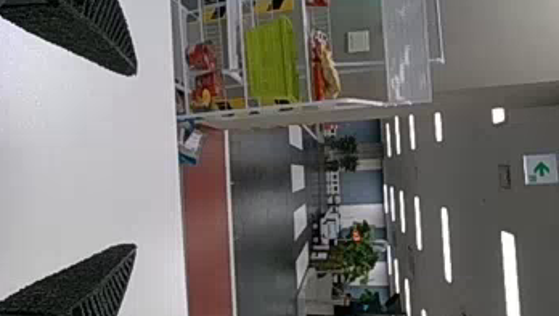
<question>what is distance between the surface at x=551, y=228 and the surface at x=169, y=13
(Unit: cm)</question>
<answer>Around 362.6 cm, point to point.</answer>
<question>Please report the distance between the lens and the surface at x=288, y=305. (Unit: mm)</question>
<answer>5475 mm from the camera.</answer>
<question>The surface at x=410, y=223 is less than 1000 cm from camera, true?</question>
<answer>yes</answer>
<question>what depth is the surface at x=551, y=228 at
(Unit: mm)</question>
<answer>Its depth is about 3003 mm.</answer>
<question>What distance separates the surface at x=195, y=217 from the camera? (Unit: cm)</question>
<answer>243.7 cm or so.</answer>
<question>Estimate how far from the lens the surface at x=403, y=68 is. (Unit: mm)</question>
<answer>1645 mm.</answer>
